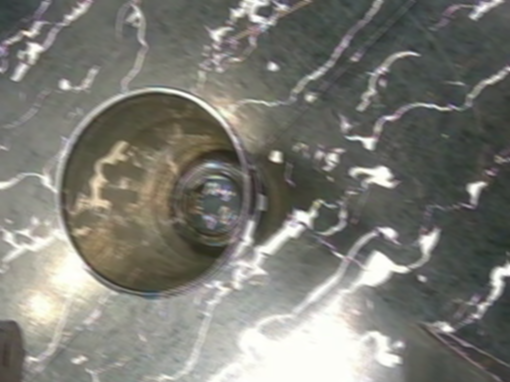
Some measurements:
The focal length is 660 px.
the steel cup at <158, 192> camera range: 377 mm
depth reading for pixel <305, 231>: 355 mm
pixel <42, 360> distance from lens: 387 mm
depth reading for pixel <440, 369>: 122 mm
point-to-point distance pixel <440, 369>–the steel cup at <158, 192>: 272 mm
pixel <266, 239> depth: 360 mm
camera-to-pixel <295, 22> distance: 365 mm
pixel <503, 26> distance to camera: 340 mm
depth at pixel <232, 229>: 364 mm
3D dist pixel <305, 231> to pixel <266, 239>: 22 mm
